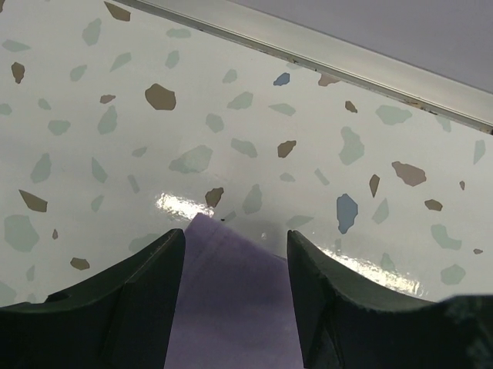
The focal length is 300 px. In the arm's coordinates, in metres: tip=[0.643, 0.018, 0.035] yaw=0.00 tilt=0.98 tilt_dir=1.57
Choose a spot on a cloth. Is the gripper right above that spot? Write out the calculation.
Cloth: pixel (235, 323)
Spot straight below the gripper: (235, 235)
Error right in the image ≈ 0.000 m
Error up in the image ≈ -0.046 m
Image right, in the arm's axes = (cos(yaw), sin(yaw)) = (cos(0.00), sin(0.00)) = (1.000, 0.000)
Image up, in the arm's axes = (-sin(yaw), cos(yaw)) = (0.000, 1.000)
Move = error right × image right + error up × image up = 0.000 × (1.000, 0.000) + (-0.046) × (0.000, 1.000) = (0.000, -0.046) m
New position = tip + move = (0.643, 0.018) + (0.000, -0.046) = (0.643, -0.028) m
Distance to move = √(0.000² + (-0.046)²) = 0.046 m
Lined up (within 0.02 m)? 0.046 ≥ 0.02, so no
